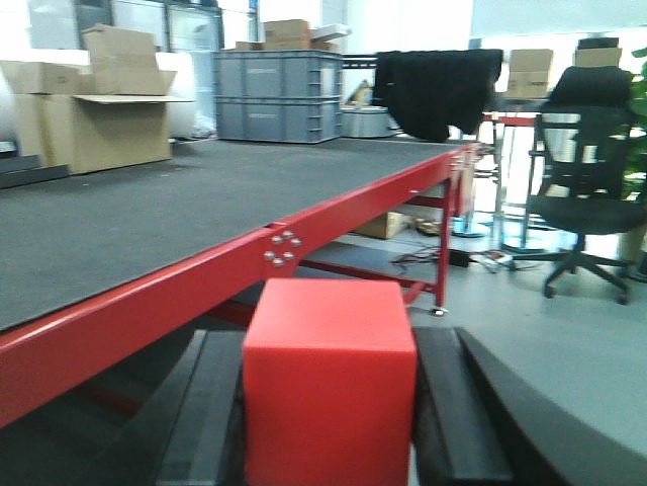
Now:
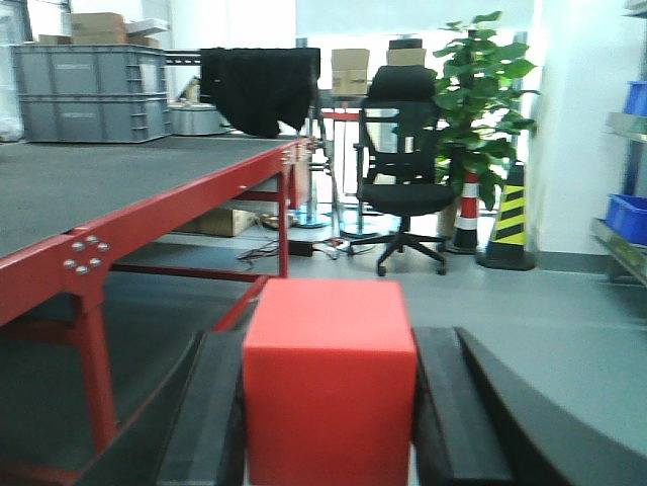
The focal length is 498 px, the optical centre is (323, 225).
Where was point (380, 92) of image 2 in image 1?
[565, 96]
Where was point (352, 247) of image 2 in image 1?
[514, 262]
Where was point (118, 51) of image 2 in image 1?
[303, 56]
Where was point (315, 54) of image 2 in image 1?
[496, 55]
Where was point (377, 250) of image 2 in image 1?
[544, 268]
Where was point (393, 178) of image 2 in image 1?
[567, 190]
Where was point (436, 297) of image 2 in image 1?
[612, 327]
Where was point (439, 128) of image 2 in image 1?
[631, 137]
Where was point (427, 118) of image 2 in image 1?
[616, 126]
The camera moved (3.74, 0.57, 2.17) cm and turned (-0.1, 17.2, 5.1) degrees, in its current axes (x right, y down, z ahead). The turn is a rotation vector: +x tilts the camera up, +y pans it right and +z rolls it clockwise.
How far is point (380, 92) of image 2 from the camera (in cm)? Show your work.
Match in image 1: (565, 96)
Lens distortion: small
With the camera's turn undone = (565, 96) rotated by (0.1, -17.2, -5.1) degrees = (389, 93)
Disparity in x = 389 - 380 = 9 px, too small to triangulate
Estimated depth ≈ 309.0 cm
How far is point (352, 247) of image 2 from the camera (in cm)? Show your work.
Match in image 1: (514, 262)
Lens distortion: small
With the camera's turn undone = (514, 262) rotated by (0.1, -17.2, -5.1) degrees = (358, 249)
Disparity in x = 358 - 352 = 6 px, too small to triangulate
Estimated depth ≈ 319.5 cm
